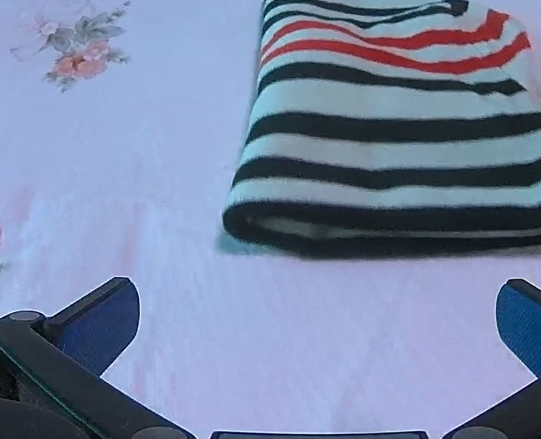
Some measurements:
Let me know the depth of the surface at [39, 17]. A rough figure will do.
561 mm
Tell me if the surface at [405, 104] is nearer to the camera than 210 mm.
No
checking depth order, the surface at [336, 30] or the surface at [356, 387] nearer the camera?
The surface at [356, 387]
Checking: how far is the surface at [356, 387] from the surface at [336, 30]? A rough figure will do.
261 mm
